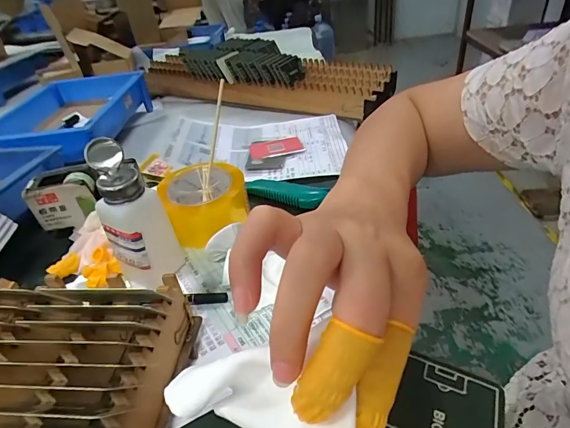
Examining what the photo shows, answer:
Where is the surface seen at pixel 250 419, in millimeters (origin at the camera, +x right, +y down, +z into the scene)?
(-16, 94, 174)

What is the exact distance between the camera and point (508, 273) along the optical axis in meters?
1.32

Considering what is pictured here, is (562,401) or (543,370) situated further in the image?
(543,370)

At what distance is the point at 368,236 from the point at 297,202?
32.8 centimetres

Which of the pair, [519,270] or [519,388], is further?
[519,270]

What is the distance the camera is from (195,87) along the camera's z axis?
787 mm

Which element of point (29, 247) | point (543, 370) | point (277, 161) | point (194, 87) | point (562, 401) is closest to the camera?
point (562, 401)

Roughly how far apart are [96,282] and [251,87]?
0.47m

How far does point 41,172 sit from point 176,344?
0.33m

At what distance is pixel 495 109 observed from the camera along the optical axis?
289 millimetres

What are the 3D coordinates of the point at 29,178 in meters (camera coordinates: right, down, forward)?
(-0.331, -0.046, 0.491)

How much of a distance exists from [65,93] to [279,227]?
822 millimetres

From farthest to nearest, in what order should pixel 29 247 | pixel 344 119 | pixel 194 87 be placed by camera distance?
pixel 194 87 → pixel 344 119 → pixel 29 247

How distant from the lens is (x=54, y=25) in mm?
909

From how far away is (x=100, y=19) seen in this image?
949mm

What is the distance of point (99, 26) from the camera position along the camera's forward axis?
974 mm

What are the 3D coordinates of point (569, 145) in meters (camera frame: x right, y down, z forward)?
(0.185, -0.045, 0.247)

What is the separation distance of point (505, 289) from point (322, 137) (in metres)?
0.99

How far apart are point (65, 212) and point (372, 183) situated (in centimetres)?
40.8

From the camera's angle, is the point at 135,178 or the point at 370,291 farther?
the point at 135,178

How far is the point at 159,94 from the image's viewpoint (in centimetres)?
85.5

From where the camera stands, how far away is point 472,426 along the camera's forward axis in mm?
169

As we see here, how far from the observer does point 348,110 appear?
0.70 m
